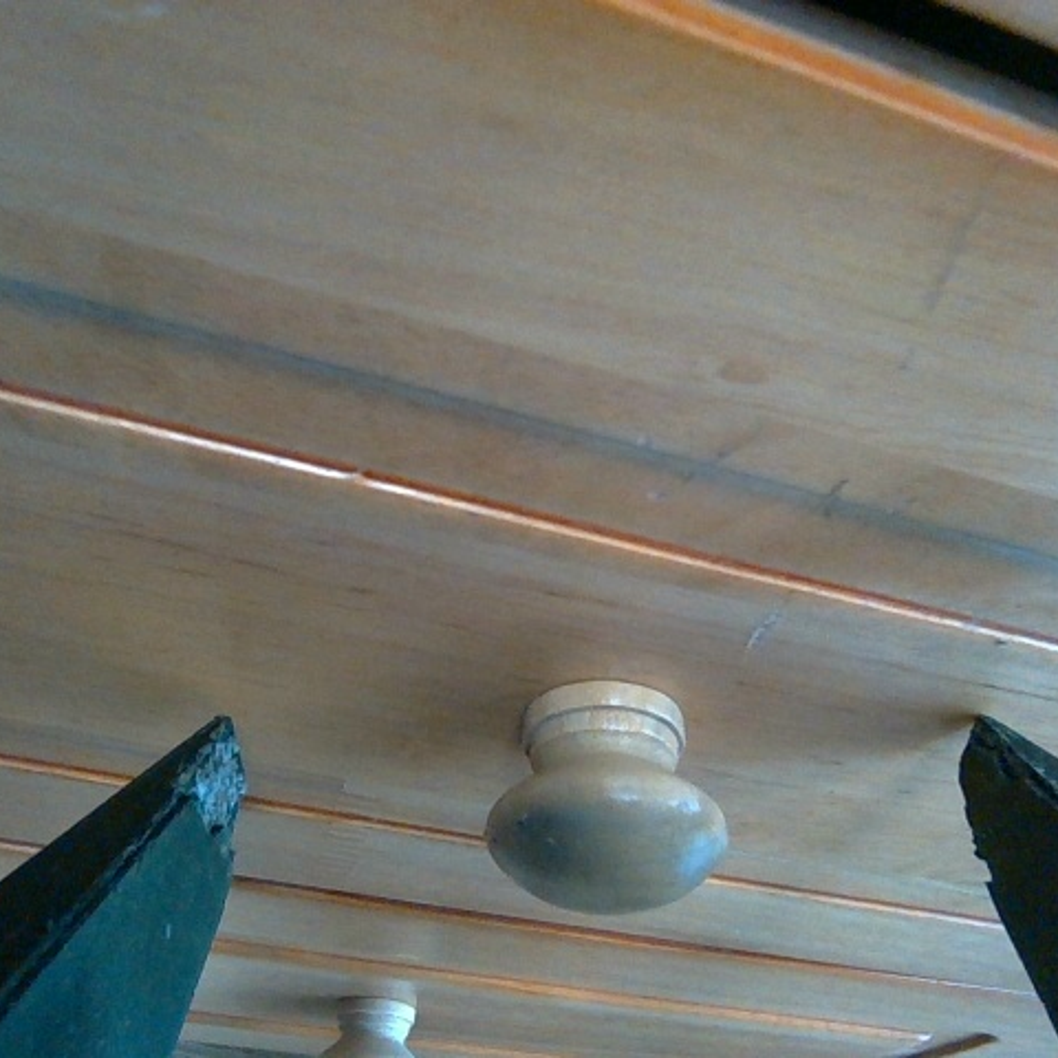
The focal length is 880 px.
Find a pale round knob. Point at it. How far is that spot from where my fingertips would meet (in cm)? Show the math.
Where the fingertips would meet: at (584, 736), depth ≈ 10.0 cm
Pale round knob: at (605, 807), depth ≈ 8.5 cm
Ahead = object depth - fingertip depth = 8.5 - 10.0 = -1.5 cm
Right of the fingertips ≈ 0.1 cm
Down from the fingertips ≈ 0.3 cm
Straight-line distance = sqrt(ahead^2 + right^2 + down^2) = sqrt((-1.5)^2 + 0.1^2 + 0.3^2) = 1.5 cm
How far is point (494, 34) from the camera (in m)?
0.049
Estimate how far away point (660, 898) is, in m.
0.092
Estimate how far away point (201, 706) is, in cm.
10.5
